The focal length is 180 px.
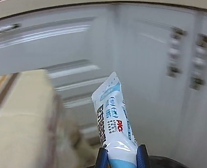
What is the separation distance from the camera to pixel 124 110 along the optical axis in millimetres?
163

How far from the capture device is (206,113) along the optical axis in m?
0.351

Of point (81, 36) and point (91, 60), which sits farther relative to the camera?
point (91, 60)

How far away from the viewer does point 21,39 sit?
587 mm

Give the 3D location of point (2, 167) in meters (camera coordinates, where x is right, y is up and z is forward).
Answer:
(-0.128, -0.096, 0.178)

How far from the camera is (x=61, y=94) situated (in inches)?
29.10

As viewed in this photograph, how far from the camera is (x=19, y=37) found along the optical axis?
581mm

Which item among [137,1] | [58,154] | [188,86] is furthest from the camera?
[137,1]

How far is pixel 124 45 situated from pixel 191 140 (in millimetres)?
420

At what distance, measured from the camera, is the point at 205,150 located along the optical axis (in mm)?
362

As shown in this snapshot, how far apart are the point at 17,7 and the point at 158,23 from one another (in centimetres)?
45.0

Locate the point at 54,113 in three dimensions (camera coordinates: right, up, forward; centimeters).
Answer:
(-9.5, -5.3, 33.1)

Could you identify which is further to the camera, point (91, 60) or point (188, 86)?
point (91, 60)

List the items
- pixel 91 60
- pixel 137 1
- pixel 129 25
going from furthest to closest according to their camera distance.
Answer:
pixel 91 60, pixel 129 25, pixel 137 1

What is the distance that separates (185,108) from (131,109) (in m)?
0.329

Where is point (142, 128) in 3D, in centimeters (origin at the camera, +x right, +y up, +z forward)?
(15.0, -16.9, 67.1)

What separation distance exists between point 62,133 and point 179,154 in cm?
34.5

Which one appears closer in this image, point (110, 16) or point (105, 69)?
point (110, 16)

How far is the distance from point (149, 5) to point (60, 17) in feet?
1.022

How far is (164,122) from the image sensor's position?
51.6 centimetres

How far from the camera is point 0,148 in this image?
0.683 ft

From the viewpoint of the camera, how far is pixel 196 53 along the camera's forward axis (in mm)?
319

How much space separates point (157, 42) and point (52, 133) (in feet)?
1.181
